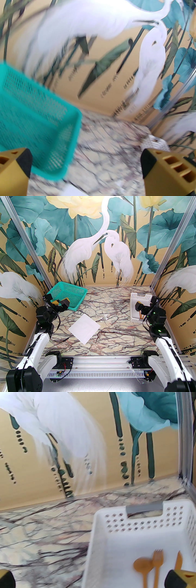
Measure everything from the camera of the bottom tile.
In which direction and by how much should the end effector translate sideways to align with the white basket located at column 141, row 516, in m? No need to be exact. right: 0.11 m
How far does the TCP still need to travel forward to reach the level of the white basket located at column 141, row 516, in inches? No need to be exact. about 10 in
